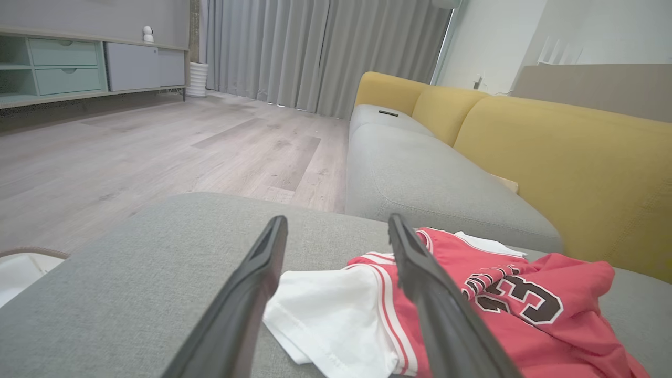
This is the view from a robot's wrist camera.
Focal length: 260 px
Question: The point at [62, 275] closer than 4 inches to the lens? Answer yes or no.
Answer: No

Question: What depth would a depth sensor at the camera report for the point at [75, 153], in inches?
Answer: 46.9 inches

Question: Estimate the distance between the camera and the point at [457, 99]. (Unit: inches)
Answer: 67.0 inches

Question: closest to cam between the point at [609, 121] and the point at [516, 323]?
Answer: The point at [516, 323]

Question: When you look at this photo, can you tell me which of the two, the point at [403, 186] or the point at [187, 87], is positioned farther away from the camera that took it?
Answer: The point at [187, 87]

